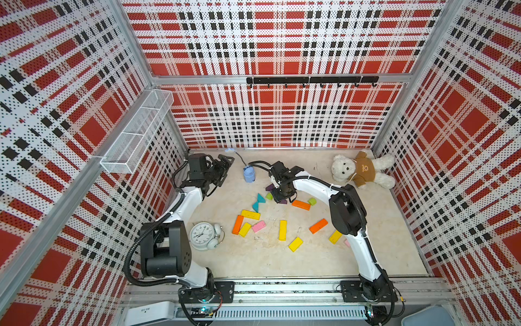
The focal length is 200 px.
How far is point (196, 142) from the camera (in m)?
1.24
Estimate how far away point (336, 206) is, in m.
0.56
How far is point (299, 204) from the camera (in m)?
0.99
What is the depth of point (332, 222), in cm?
61.2
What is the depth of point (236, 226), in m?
0.91
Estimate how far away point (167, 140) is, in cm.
108.3
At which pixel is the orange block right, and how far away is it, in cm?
(315, 227), 90.8 cm
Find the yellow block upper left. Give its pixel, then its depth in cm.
(254, 215), 94.2 cm
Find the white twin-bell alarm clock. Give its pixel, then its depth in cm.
(205, 237), 84.7 cm
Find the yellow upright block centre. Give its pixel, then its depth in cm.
(283, 236), 88.1 cm
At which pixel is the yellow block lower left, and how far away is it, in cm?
(246, 227), 90.9 cm
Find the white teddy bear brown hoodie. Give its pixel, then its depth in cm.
(344, 169), 103.0 cm
